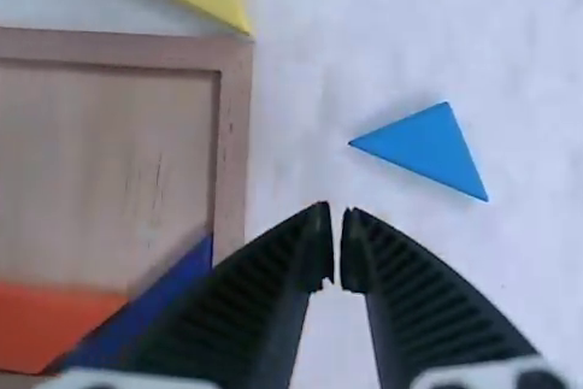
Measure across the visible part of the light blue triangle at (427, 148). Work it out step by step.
True size ≈ 2.5 cm
Opposite edges: (417, 174), (447, 101)
Apparent size = √((447 − 417)² + (174 − 101)²) = 79 px
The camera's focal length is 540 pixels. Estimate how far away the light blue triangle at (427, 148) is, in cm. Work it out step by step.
Distance from the camera = focal length × true size ÷ apparent size = 540 × 2.5 ÷ 79 = 17.1 cm
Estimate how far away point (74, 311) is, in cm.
17.4
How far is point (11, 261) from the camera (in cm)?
18.0
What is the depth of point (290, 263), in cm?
10.9
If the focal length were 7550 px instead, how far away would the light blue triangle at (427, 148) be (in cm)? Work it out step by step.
Distance from the camera = focal length × true size ÷ apparent size = 7550 × 2.5 ÷ 79 = 238.9 cm
